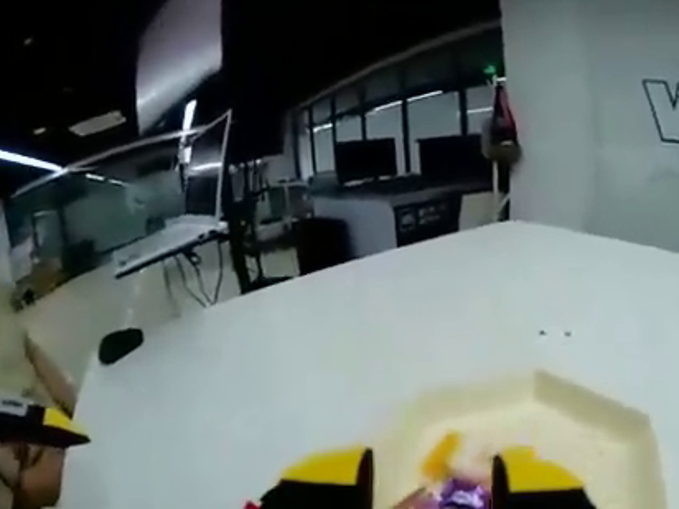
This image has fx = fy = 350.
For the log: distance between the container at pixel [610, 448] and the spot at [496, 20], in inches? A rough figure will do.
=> The distance is about 136 in.
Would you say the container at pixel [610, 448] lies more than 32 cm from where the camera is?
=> no
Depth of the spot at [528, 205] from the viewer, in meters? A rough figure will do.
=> I'd estimate 2.26 m.
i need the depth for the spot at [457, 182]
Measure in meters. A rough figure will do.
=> The camera is 2.43 m from the spot at [457, 182].
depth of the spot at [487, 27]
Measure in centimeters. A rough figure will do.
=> I'd say 256 cm.
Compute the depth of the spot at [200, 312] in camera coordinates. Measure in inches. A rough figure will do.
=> Close to 24 in.
